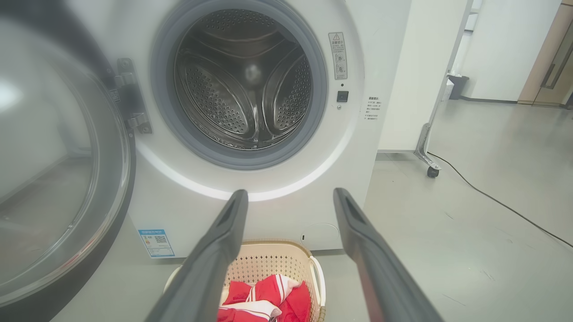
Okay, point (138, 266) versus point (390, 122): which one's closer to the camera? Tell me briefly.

Pretty sure it's point (138, 266).

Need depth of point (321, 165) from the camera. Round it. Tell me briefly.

About 49 cm from the camera.

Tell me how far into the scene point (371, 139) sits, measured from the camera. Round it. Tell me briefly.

I'd say 45 cm.

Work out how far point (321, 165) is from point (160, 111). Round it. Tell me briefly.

Best guess: 35 cm.

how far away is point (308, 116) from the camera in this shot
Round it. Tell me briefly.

Approximately 43 cm.

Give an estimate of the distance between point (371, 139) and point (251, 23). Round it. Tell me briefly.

Roughly 32 cm.

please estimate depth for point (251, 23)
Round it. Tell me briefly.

It's 39 cm away.

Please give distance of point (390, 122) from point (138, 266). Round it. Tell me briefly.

Around 118 cm.

